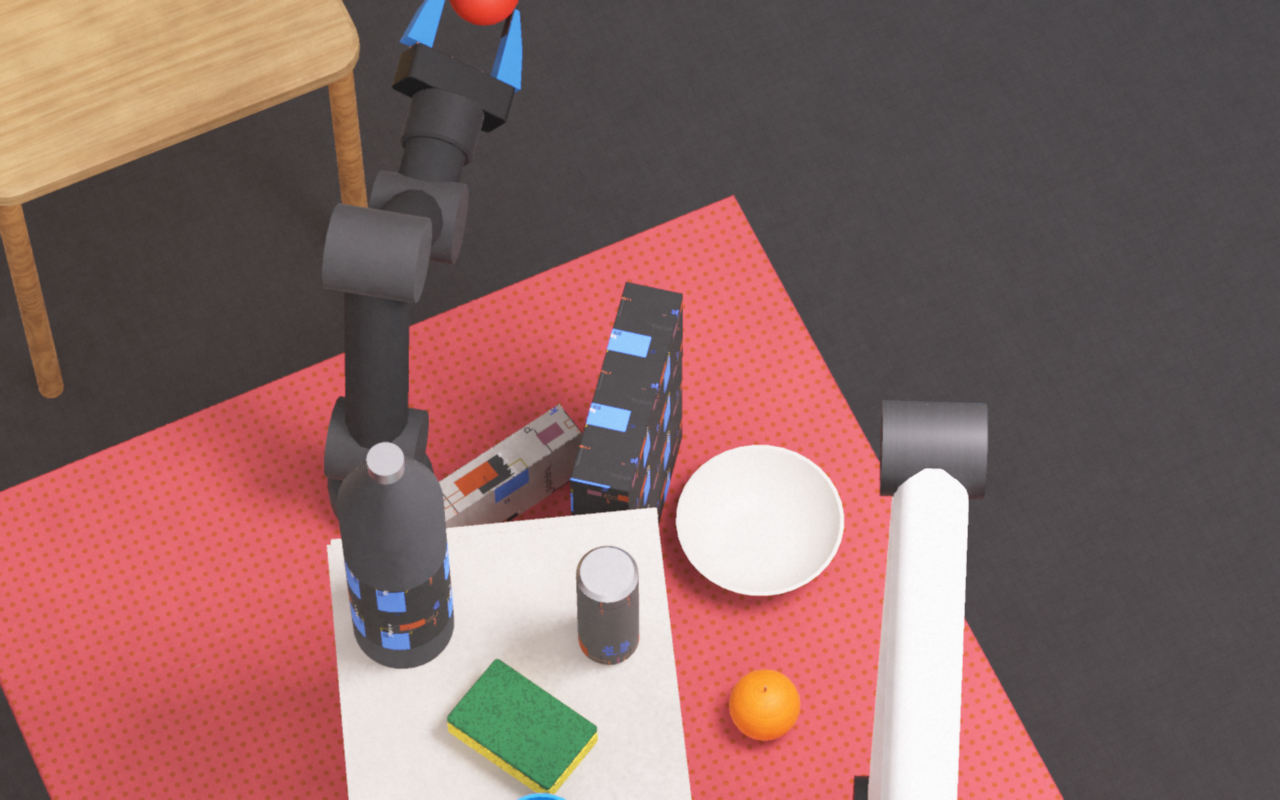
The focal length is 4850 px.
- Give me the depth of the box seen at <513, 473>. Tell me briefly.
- Maybe 4.49 metres.
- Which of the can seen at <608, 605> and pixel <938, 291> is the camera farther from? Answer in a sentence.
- Pixel <938, 291> lies farther out.
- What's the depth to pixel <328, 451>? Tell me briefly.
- Estimated at 4.45 metres.
